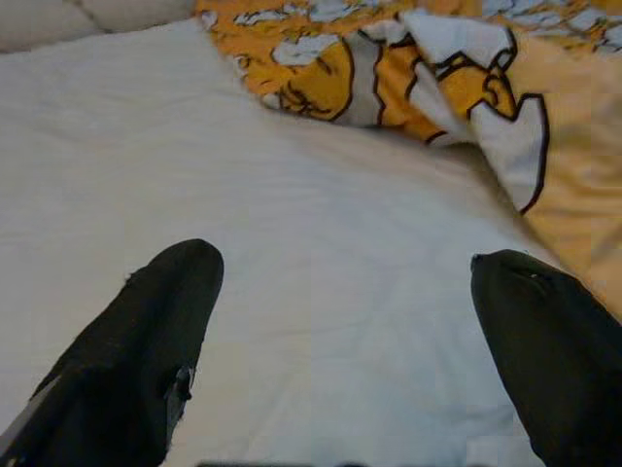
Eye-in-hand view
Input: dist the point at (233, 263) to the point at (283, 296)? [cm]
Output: 6.2 centimeters
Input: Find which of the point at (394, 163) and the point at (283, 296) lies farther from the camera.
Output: the point at (394, 163)
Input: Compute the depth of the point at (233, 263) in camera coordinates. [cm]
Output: 36.1 centimeters
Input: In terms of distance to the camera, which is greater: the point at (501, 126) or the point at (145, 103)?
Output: the point at (145, 103)
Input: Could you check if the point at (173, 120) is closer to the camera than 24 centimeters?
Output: nope
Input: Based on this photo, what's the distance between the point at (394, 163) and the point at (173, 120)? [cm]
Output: 34.4 centimeters
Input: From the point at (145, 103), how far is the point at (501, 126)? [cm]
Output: 54.4 centimeters
